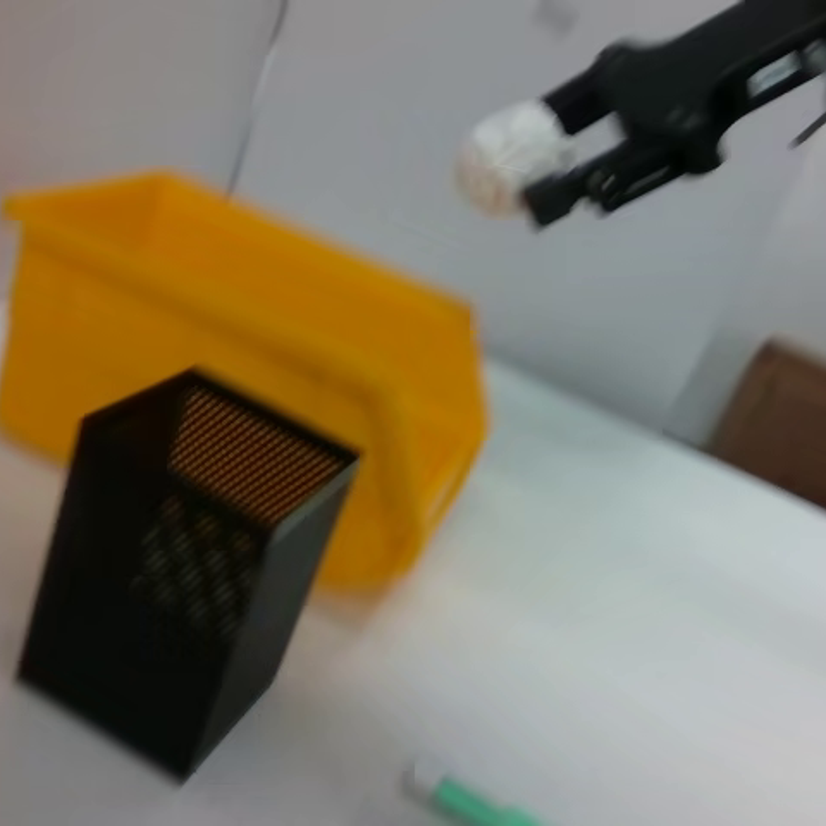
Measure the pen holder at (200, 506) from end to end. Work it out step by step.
True size ≈ 12.3 cm
Opposite edges: (106, 730), (240, 395)
Size in the image = √((240 - 106)² + (730 - 395)²) = 361 px
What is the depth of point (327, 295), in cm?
53.6
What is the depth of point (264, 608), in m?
0.34
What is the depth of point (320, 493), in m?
0.33
